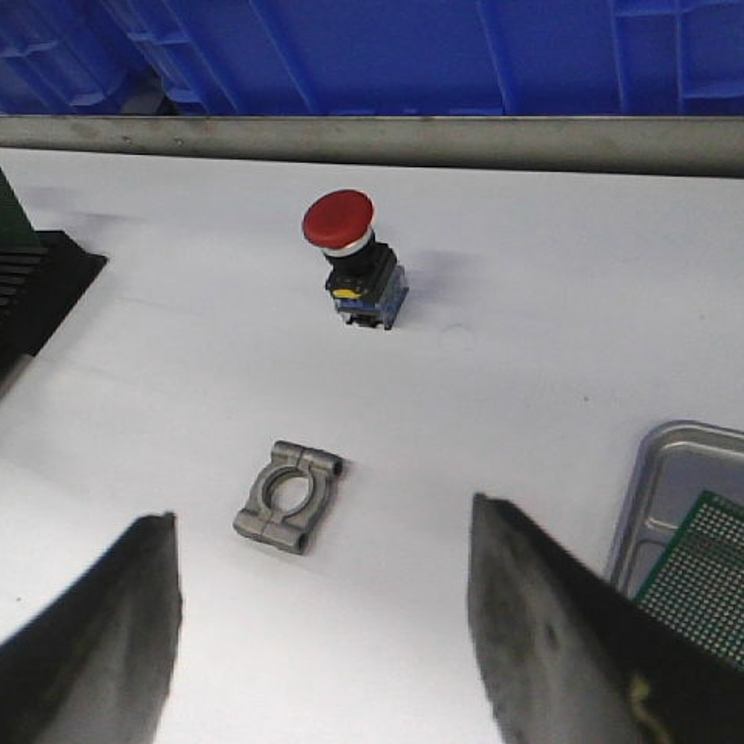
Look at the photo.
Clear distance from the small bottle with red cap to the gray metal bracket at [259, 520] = 78 mm
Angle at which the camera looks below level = 51 degrees
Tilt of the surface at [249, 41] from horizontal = 79 degrees
